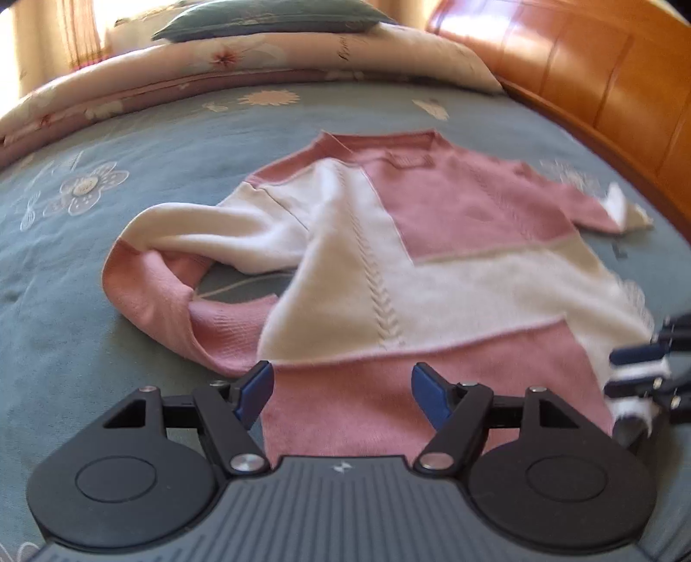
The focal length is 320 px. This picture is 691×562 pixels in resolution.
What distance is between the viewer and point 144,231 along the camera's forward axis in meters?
0.263

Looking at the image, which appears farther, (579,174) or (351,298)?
(579,174)

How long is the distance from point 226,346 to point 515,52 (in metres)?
1.367

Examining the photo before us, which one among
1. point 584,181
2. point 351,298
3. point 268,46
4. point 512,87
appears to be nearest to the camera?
point 351,298

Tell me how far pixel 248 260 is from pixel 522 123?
0.874m

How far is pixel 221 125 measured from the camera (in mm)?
543

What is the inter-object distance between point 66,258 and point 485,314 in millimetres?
483

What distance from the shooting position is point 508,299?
0.286 m

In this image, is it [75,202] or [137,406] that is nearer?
[137,406]

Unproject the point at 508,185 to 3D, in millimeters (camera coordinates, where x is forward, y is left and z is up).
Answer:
(401, -239, 153)

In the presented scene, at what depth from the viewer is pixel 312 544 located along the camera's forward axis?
38 mm

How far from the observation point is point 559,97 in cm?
74.3

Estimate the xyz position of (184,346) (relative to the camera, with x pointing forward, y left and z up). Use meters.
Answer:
(0.206, 0.112, -0.039)

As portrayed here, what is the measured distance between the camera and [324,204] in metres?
0.298

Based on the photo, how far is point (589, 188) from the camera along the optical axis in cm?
50.8

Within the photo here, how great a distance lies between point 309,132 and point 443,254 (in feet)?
1.168

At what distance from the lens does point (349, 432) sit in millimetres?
199

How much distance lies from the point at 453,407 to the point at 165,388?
0.700 ft

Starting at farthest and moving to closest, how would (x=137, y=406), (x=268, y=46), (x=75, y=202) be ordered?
(x=268, y=46) > (x=75, y=202) > (x=137, y=406)

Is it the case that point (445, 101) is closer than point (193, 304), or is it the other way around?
point (193, 304)

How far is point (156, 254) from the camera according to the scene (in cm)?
26.2

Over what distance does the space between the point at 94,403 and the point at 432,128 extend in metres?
0.694

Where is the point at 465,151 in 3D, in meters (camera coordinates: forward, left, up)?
(0.491, -0.213, 0.242)
